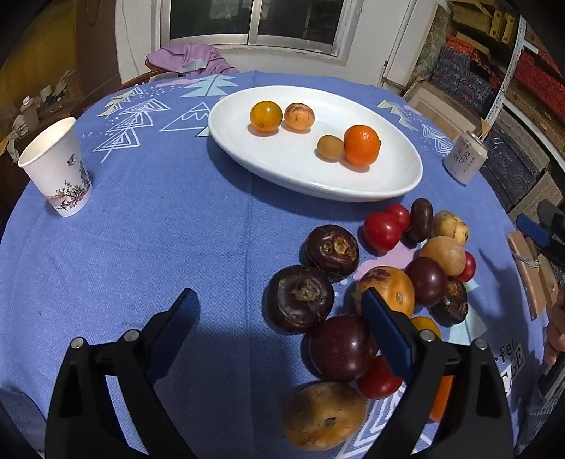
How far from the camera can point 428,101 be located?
3.117 ft

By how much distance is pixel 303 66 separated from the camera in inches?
40.36

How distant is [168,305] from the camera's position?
12.3 cm

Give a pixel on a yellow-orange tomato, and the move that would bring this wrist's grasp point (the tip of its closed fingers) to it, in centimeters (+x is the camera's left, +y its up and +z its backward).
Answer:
[266,117], offset (1.4, 16.3, -8.6)

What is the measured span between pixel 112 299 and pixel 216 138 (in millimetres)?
156

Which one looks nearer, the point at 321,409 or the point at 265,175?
the point at 321,409

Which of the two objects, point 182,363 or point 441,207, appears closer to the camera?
point 182,363

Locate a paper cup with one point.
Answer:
(57, 173)

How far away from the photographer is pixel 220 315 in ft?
0.41

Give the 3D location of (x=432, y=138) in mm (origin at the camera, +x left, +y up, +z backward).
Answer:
(-349, 215, -372)

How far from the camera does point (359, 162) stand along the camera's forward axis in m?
0.21

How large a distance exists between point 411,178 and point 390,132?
0.387 ft

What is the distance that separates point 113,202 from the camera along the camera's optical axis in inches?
6.38

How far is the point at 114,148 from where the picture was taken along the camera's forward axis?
8.28 inches

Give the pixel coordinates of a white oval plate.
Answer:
(396,184)

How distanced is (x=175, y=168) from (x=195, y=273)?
119 millimetres

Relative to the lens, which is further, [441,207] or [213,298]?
[441,207]

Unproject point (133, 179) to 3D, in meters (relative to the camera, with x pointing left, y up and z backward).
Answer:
(0.149, 0.055, -0.182)

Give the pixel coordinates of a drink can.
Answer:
(464, 161)

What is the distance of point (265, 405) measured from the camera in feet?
0.32

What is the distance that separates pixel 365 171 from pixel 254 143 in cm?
12.6

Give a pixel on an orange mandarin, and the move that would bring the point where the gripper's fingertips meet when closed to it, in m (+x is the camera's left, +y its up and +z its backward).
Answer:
(361,145), offset (-0.082, 0.122, -0.062)
